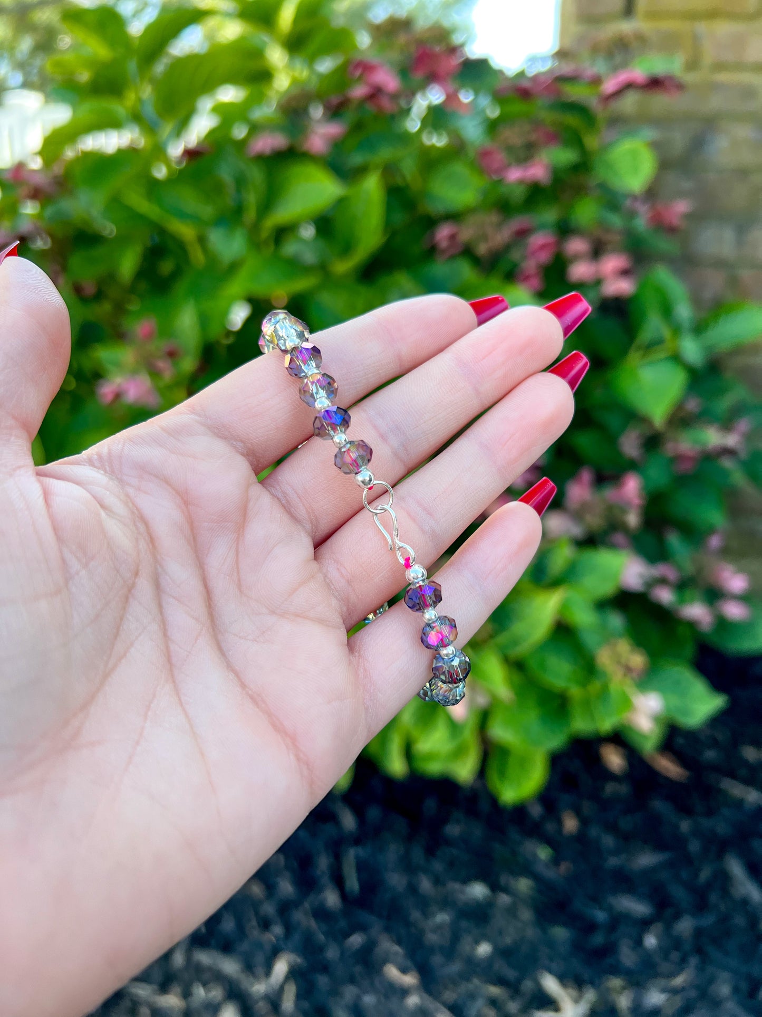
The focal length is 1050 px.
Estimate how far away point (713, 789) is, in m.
0.867
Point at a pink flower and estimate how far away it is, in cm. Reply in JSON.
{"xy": [638, 83], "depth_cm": 78.2}
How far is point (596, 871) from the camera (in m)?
0.801
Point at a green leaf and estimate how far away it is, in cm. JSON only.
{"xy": [206, 76], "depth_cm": 76.1}
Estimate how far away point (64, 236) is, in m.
0.830
